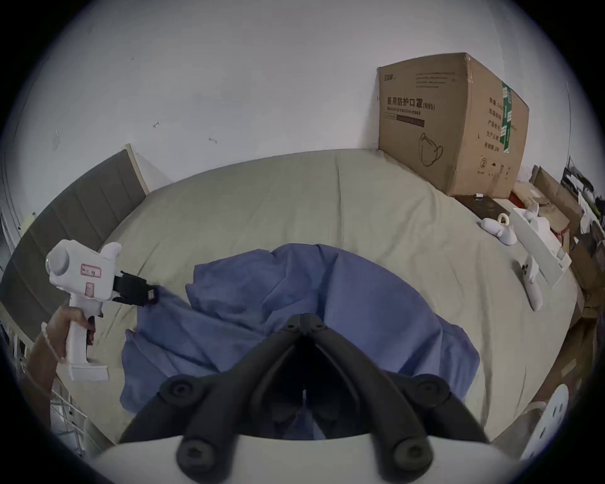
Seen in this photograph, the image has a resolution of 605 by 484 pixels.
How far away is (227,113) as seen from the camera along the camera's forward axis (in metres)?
0.712

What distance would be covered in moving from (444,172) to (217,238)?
71.6 centimetres

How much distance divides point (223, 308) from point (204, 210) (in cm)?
38.0

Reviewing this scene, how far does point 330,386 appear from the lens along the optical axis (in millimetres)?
65

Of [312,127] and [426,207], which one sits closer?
[426,207]

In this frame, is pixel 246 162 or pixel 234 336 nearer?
pixel 234 336

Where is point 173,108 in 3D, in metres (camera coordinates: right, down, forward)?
(-0.696, -0.724, 0.615)

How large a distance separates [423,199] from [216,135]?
0.988m

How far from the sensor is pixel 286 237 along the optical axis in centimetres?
36.0

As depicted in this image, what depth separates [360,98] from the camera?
71.0 cm

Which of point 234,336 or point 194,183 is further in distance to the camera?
point 194,183

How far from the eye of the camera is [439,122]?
39.0cm

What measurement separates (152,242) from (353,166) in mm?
750

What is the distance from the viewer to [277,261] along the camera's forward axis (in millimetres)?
288

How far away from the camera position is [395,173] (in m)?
0.580

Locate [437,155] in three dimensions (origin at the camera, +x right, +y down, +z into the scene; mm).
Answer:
(472, -304, 461)

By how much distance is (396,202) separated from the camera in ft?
1.392

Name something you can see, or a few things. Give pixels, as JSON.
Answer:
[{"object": "grey headboard", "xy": [65, 210]}]
